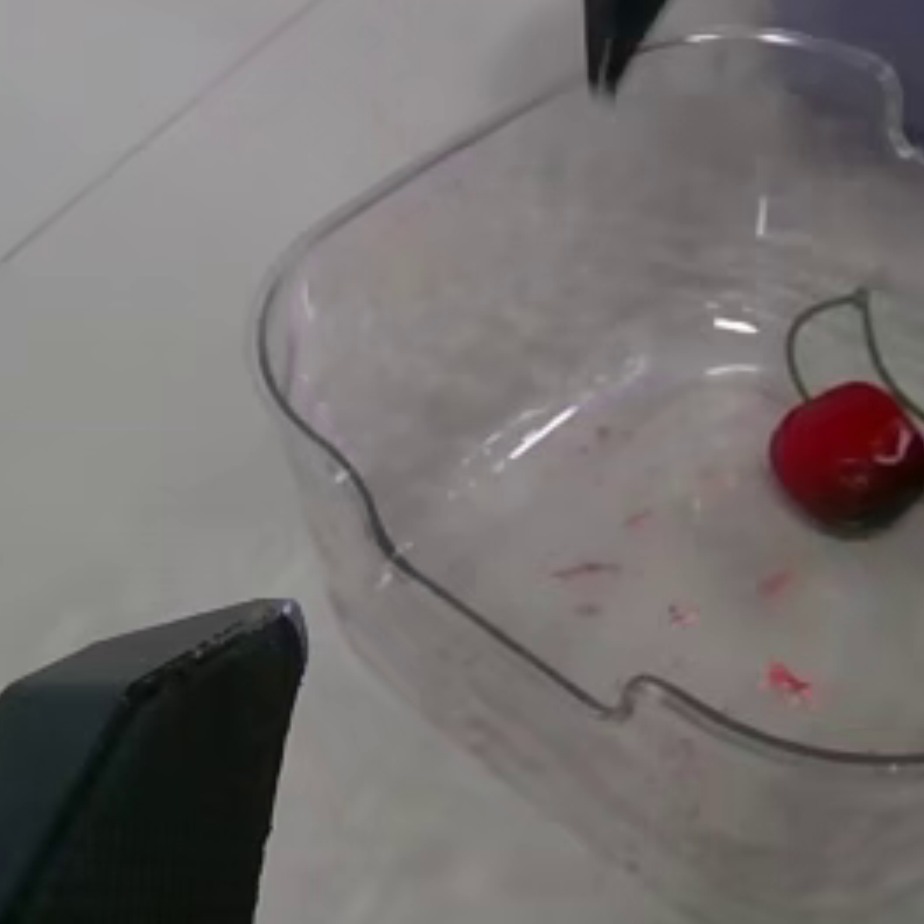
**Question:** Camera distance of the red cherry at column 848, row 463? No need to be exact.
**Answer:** About 0.28 m.

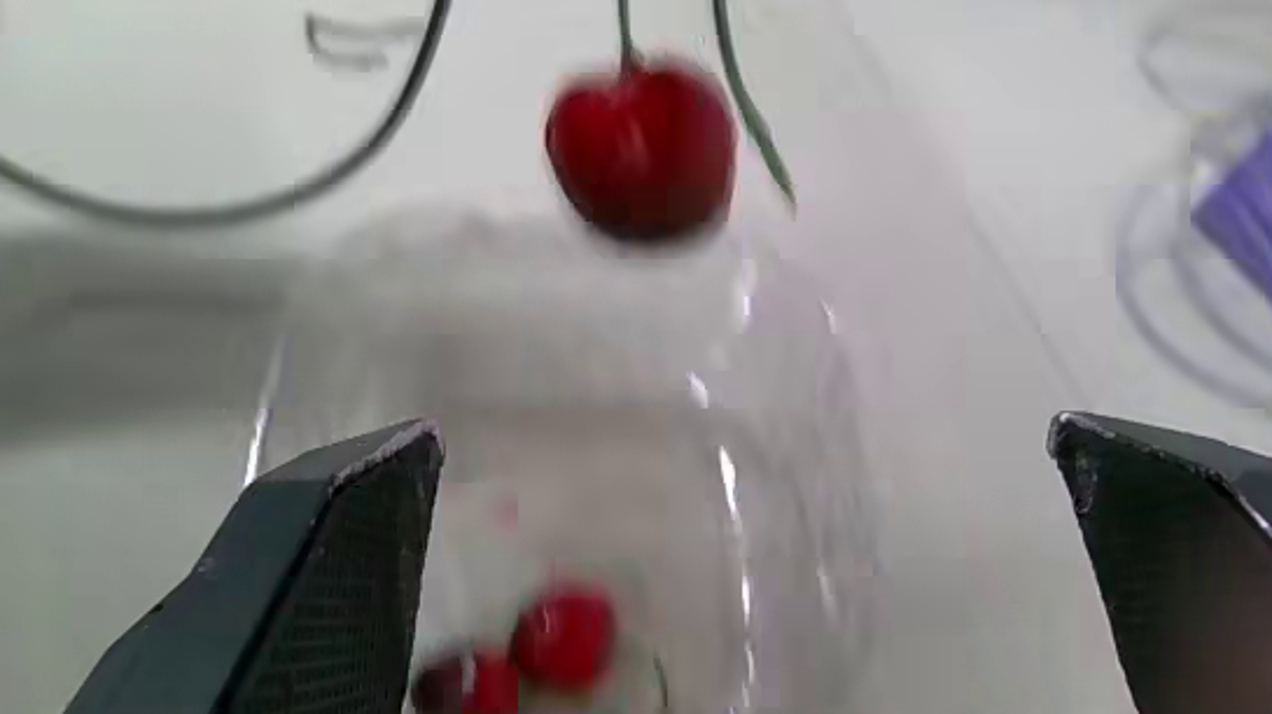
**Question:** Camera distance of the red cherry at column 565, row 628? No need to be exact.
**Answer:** About 0.26 m.

